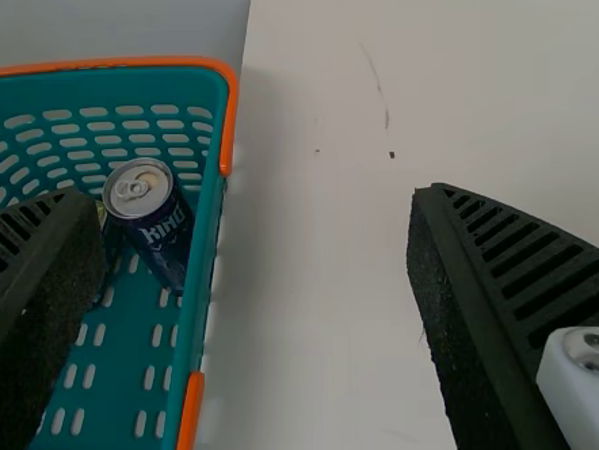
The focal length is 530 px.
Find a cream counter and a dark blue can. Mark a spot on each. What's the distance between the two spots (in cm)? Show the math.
Cream counter: at (319, 285), depth: about 35.5 cm
Dark blue can: at (161, 235), depth: about 40.6 cm
Gap in the image plane: about 12.1 cm
Depth gap = 40.6 - 35.5 = 5.1 cm
Distance = sqrt(gap in the image plane^2 + depth gap^2) = sqrt(12.1^2 + 5.1^2) = 13.1 cm
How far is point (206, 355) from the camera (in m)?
0.336
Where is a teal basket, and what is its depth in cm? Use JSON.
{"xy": [212, 229], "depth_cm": 34.7}
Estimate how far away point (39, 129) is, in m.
0.497
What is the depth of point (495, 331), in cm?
7.9
